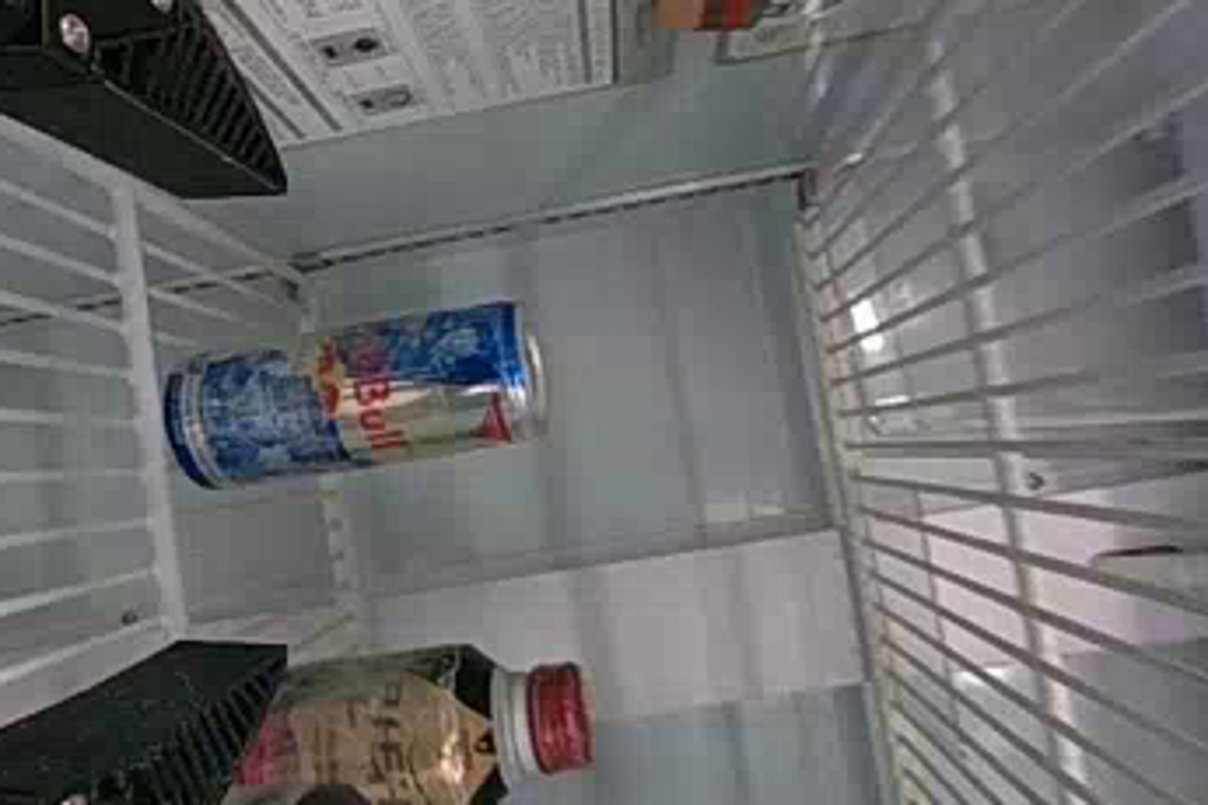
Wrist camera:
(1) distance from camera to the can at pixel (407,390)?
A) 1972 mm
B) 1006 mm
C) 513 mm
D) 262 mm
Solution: D) 262 mm
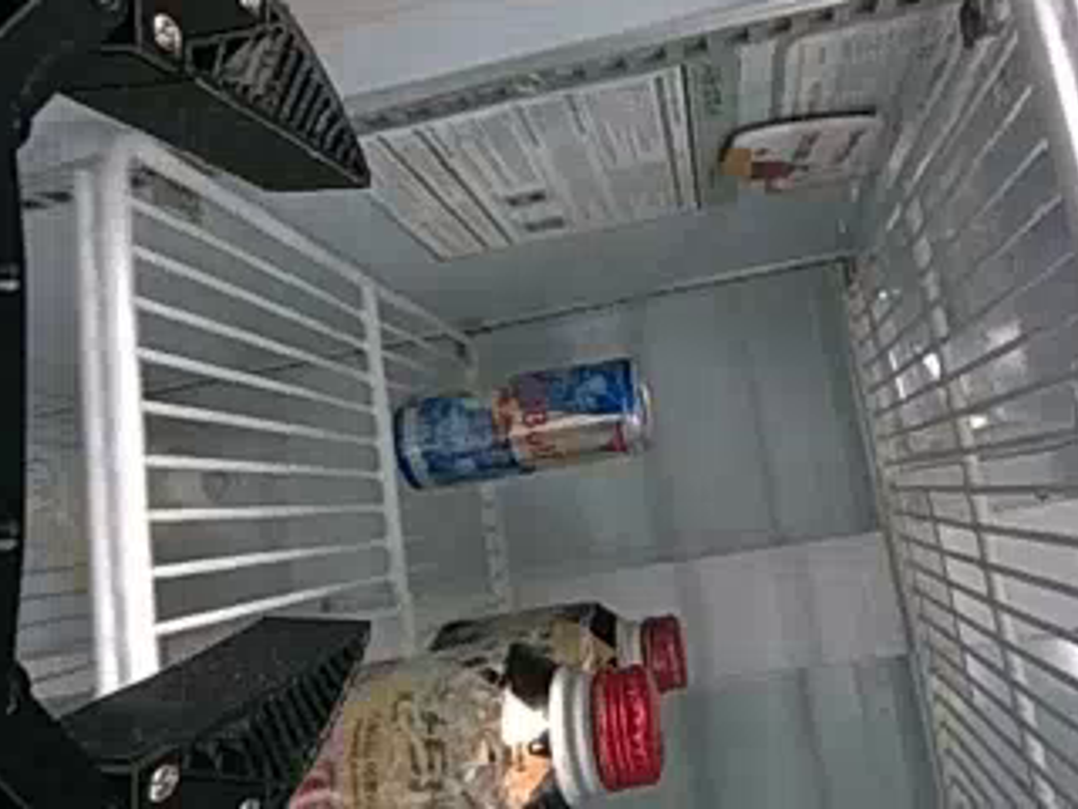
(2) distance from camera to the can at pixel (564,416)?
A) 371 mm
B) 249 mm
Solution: A) 371 mm
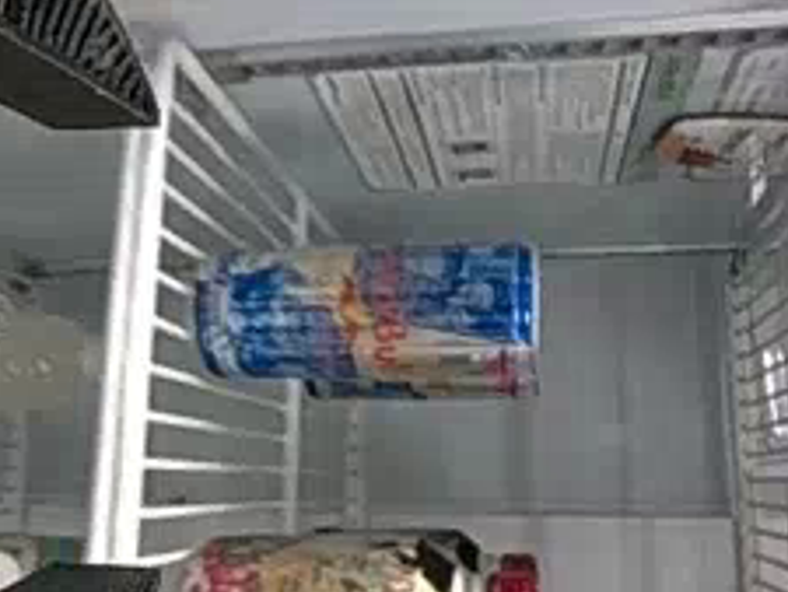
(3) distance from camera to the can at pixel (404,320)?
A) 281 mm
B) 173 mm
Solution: A) 281 mm
